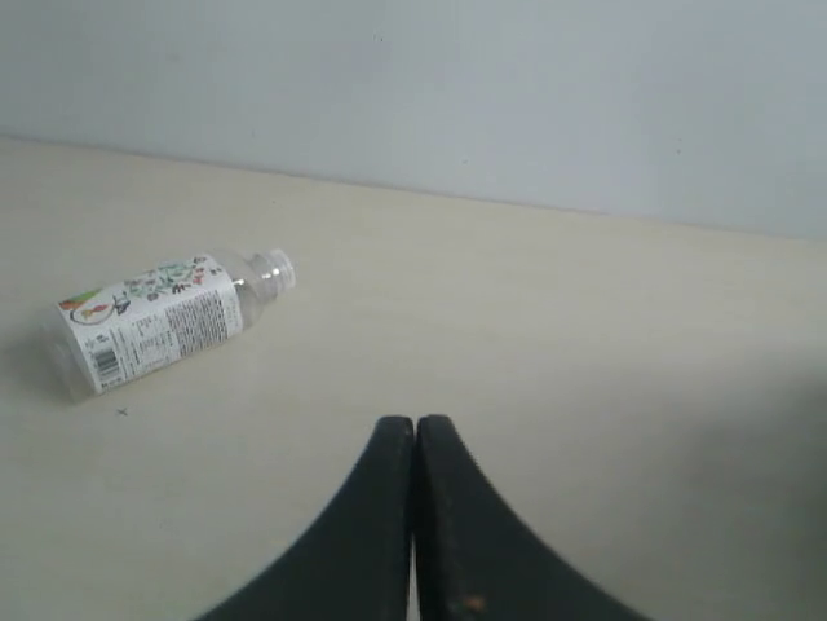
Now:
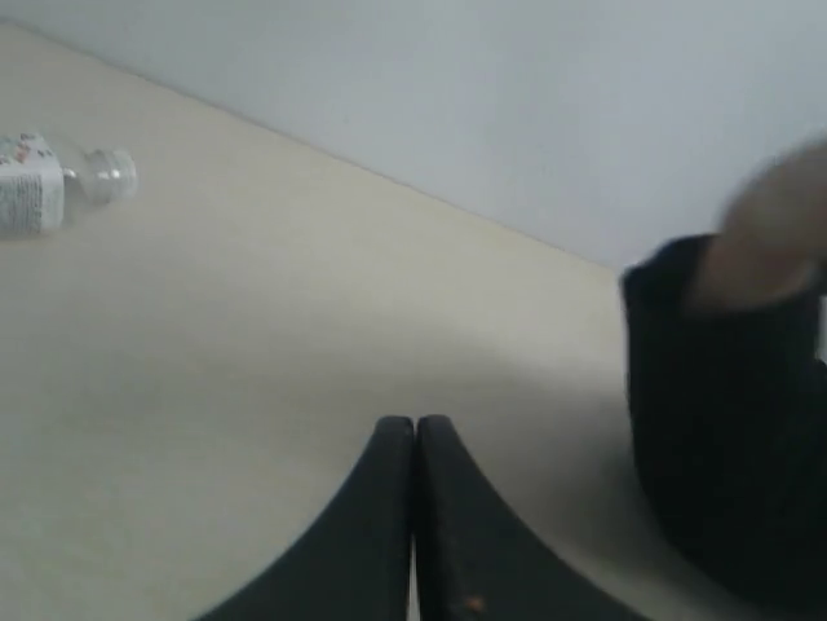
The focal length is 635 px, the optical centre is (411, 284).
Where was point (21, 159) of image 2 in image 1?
[199, 281]
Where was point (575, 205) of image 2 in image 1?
[725, 178]
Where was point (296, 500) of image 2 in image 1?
hidden
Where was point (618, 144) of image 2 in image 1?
[757, 103]
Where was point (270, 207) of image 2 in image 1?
[413, 263]
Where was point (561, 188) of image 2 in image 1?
[704, 165]
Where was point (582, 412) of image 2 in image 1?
[789, 402]
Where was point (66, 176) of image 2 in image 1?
[237, 285]
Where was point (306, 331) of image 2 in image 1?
[473, 377]
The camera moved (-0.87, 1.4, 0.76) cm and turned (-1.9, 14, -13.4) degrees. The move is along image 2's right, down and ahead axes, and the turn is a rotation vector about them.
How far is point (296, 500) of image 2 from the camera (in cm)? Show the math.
In image 1: hidden, so can't triangulate
Depth ≈ 36.2 cm
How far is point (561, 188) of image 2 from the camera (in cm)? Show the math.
In image 1: (704, 165)
Lens distortion: small
With the camera's turn undone = (704, 165) rotated by (1.9, -14, 13.4) degrees = (554, 202)
Parallax in y = 202 - 188 = 14 px
Pixels from centre = 202 - 284 = -82 px
Depth = (focal length · move down - pixels from centre · move ahead) / parallax = (635 · 1.4 - (-82) · 0.76) / 14 = (889 - (-62.32)) / 14 = 951.32 / 14 = 68.0 cm
